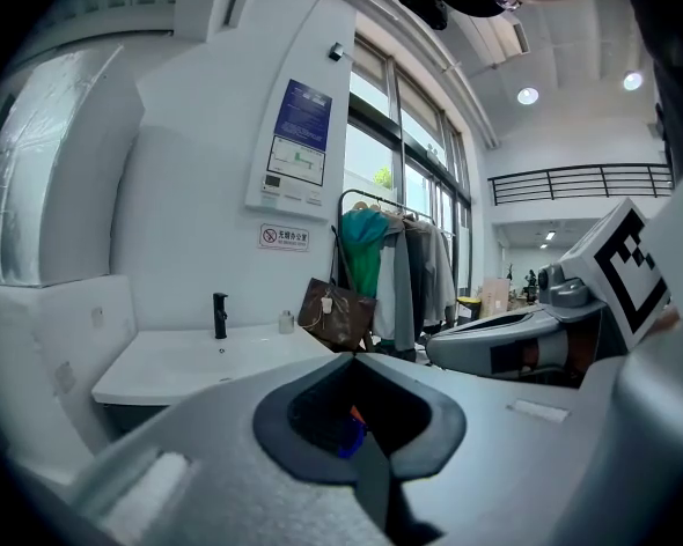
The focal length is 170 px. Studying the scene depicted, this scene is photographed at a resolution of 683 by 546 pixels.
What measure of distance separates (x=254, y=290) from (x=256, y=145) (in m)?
0.679

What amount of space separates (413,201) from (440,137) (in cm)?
193.7

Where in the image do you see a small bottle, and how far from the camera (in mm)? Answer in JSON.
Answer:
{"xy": [286, 321], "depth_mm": 718}

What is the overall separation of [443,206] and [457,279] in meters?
1.226

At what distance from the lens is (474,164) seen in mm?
2774

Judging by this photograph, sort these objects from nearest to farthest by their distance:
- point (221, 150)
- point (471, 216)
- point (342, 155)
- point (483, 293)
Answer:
point (221, 150) → point (342, 155) → point (483, 293) → point (471, 216)

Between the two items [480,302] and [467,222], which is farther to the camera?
[467,222]

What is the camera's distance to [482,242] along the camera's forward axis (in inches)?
112.00

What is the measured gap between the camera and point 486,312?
2.384m

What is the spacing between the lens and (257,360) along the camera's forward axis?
1.584ft

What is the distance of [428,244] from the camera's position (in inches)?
39.69

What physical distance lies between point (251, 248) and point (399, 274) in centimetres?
71.3

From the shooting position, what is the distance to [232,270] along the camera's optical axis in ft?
2.263

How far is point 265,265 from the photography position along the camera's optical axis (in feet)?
2.537

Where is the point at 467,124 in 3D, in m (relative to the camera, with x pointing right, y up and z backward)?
(2.705, 3.263, -2.569)

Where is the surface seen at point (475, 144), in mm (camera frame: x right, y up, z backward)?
(2977, 2918, -2766)

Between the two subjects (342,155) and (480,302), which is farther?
(480,302)

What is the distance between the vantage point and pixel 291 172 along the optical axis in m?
0.759
